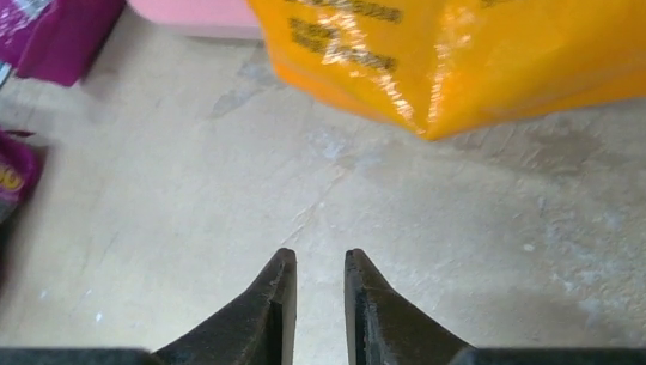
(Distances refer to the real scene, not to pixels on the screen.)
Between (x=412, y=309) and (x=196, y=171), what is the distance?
0.214 metres

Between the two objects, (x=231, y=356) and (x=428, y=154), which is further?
(x=428, y=154)

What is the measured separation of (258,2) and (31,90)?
378 mm

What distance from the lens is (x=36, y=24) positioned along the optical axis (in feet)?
1.103

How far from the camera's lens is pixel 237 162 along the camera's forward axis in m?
0.274

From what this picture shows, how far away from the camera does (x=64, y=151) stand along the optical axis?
1.262 ft

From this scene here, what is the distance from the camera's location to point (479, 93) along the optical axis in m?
0.113

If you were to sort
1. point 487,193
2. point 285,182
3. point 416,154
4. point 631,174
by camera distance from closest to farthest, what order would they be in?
point 631,174 < point 487,193 < point 416,154 < point 285,182

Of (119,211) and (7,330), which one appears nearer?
(119,211)

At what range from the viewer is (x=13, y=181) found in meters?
0.380

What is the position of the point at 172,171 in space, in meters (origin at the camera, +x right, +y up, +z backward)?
(-0.087, 0.006, -0.303)

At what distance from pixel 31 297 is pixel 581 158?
35.7 cm

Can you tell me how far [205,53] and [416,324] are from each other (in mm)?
261

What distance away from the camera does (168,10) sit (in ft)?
0.976

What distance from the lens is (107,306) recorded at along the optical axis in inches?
12.08

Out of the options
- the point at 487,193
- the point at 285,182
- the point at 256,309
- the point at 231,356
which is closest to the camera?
the point at 231,356

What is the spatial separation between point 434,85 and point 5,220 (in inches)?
15.99

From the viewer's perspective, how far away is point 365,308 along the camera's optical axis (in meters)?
0.097

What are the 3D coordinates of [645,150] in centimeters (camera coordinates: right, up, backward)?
(10.4, 1.0, -16.6)

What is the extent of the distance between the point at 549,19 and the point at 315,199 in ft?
0.491

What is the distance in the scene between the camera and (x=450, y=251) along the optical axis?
0.637 ft

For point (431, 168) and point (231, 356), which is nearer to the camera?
point (231, 356)

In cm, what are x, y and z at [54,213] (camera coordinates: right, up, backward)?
(-19.3, -2.2, -37.1)
